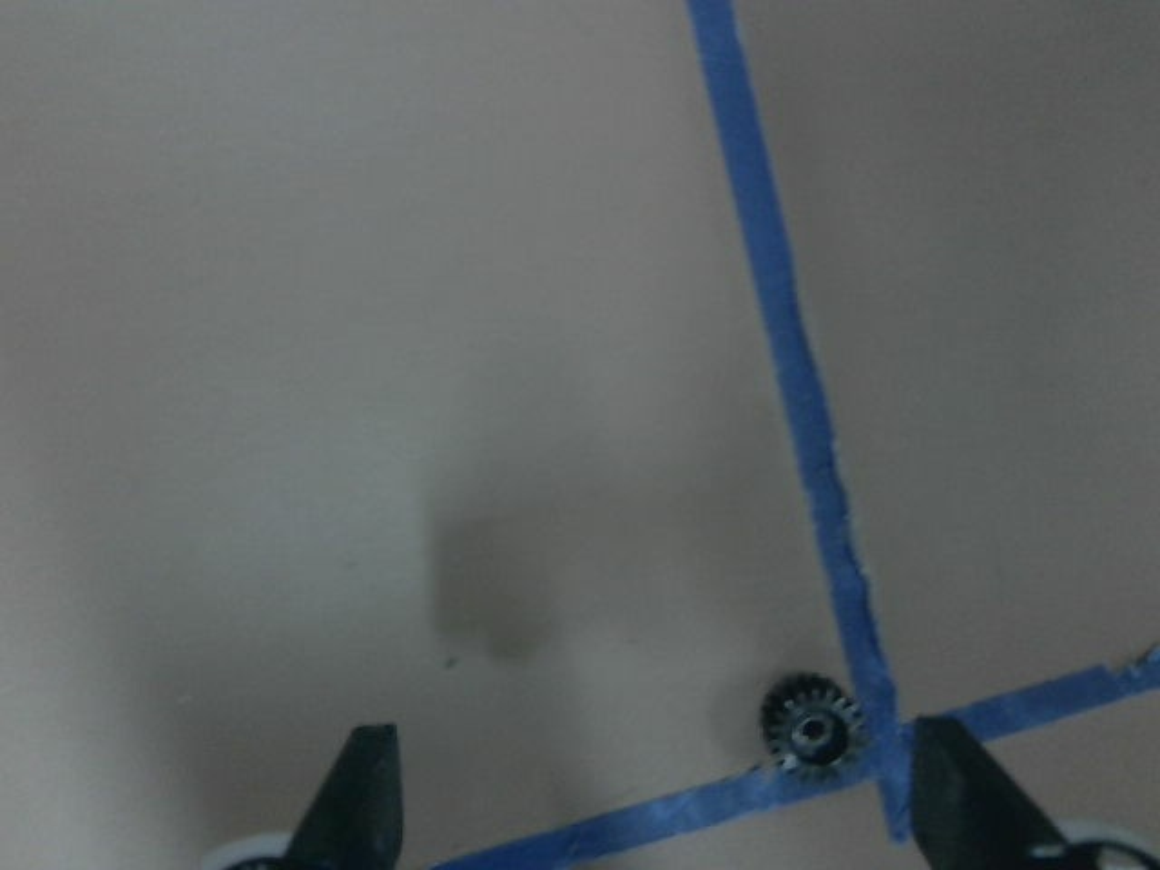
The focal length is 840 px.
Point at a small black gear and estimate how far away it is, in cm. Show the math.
Position in the image: (811, 724)
Endpoints: (772, 690), (847, 764)
Apparent span = sqrt((847 - 772)^2 + (764 - 690)^2) = 105 px
True span ≈ 2.5 cm
Depth = focal length * true span / apparent span = 840 * 2.5 / 105 = 20.0 cm
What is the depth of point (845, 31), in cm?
18.6
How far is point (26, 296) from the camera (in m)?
0.183
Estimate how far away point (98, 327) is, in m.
0.184
